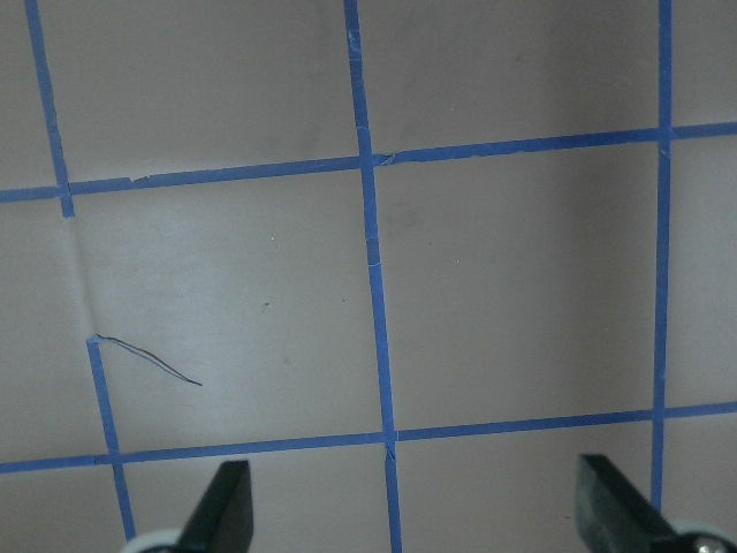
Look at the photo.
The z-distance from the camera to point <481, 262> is 44.6 cm.
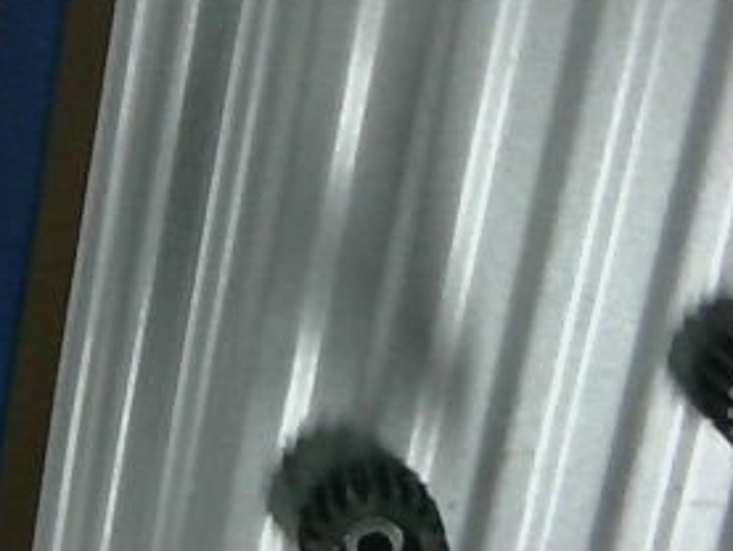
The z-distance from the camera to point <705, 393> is 18.8 cm.
